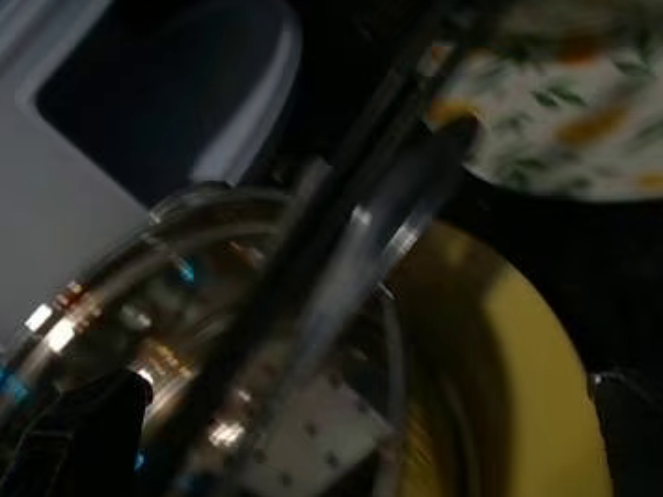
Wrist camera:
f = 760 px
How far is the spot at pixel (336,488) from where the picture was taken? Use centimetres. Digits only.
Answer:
17.6
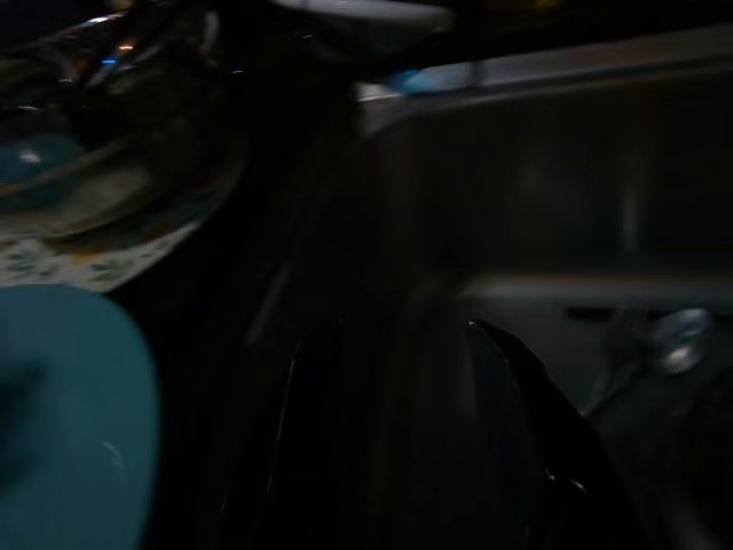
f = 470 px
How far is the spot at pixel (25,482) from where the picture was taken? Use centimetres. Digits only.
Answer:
14.1
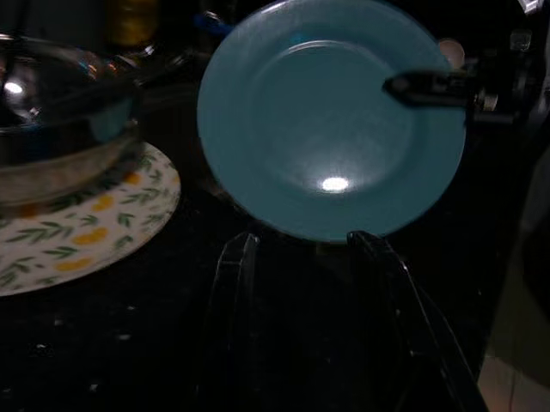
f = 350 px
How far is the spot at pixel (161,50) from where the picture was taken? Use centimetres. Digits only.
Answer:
53.9
